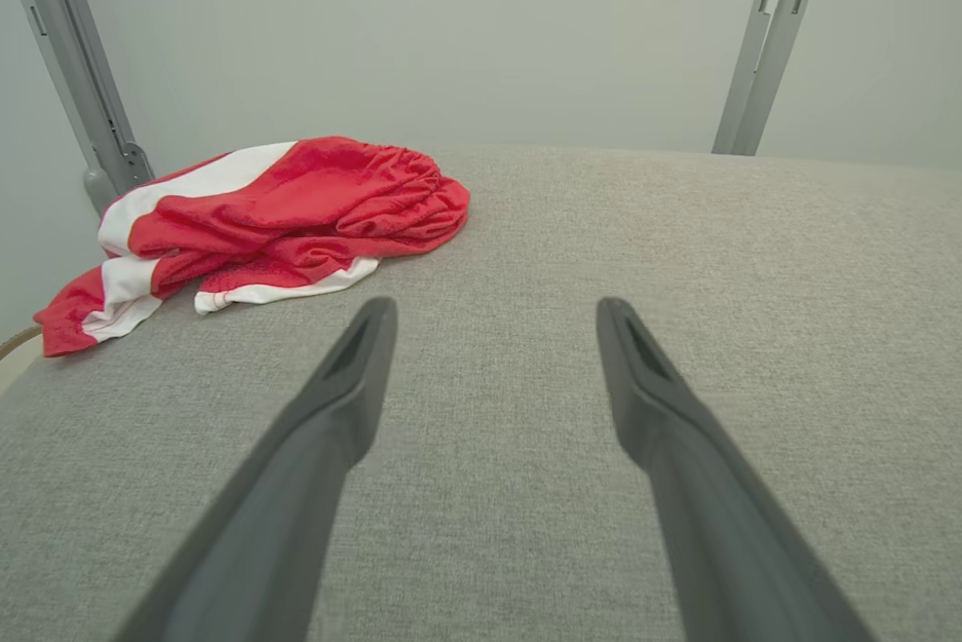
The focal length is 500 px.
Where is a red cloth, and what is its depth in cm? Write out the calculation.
Position in the image: (277, 221)
Edge pixels: (103, 263), (455, 181)
Size in the image = √((455 - 103)² + (263 - 181)²) = 361 px
Real size ≈ 22.5 cm
Depth = focal length · real size / size in the image = 500 · 22.5 / 361 = 31.2 cm
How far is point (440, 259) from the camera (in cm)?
32.7
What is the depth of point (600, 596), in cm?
18.4
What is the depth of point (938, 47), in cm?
69.1
